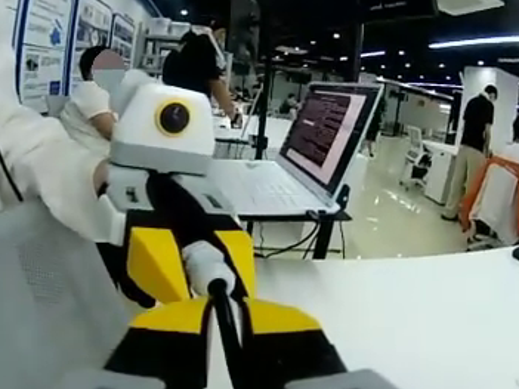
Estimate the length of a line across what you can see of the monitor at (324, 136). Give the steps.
Real size ≈ 22.3 cm
Edges: (306, 176), (349, 83)
Size in pixels = √((349 - 306)² + (176 - 83)²) = 102 px
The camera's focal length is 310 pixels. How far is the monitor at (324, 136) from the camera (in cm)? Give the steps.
Distance from the camera = focal length · real size / size in pixels = 310 · 22.3 / 102 = 67.8 cm
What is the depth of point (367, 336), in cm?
41.5
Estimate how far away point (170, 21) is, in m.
4.438
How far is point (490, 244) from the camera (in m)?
2.021
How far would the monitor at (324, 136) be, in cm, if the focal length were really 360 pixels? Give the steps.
Distance from the camera = focal length · real size / size in pixels = 360 · 22.3 / 102 = 78.7 cm
